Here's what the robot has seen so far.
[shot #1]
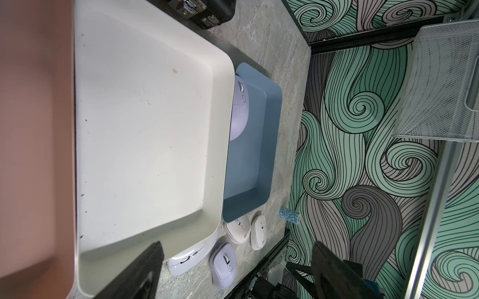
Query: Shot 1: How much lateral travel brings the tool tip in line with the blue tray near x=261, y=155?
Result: 67 mm right
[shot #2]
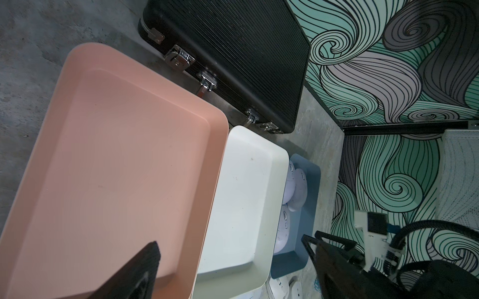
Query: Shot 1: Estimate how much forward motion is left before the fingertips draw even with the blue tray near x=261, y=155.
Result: about 331 mm
